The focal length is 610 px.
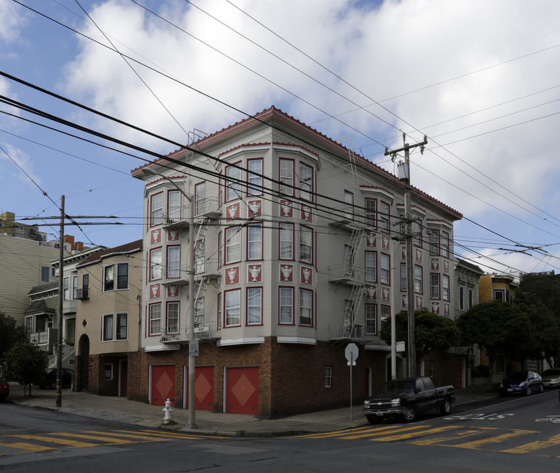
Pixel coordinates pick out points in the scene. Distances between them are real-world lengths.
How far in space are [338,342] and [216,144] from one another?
11.9 metres

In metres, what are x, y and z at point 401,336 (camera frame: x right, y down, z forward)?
(6.34, 5.25, 31.92)

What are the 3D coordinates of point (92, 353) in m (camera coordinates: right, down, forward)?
(-12.00, 7.52, 39.03)

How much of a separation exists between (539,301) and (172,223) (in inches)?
1169

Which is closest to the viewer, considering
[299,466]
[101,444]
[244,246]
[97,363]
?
[299,466]

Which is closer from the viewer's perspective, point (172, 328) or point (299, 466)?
point (299, 466)

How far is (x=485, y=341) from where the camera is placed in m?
36.5

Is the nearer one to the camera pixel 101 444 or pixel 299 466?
pixel 299 466

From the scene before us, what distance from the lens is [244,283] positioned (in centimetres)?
2831

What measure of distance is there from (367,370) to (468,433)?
50.2 ft

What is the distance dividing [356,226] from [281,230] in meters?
5.31

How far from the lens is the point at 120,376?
127 ft

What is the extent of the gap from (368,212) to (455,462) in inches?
866

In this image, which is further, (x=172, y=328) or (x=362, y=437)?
(x=172, y=328)

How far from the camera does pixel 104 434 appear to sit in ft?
61.9

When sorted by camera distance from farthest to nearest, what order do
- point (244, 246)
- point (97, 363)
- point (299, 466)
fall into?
point (97, 363) > point (244, 246) > point (299, 466)

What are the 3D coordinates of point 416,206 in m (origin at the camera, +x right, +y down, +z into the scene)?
(8.84, -1.94, 39.56)

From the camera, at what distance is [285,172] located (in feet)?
95.1

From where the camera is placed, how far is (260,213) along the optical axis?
94.5ft

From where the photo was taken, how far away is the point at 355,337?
3089 centimetres

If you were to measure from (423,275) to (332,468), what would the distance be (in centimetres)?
2925

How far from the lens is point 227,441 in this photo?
17.8m

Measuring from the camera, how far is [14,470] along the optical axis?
1188 cm
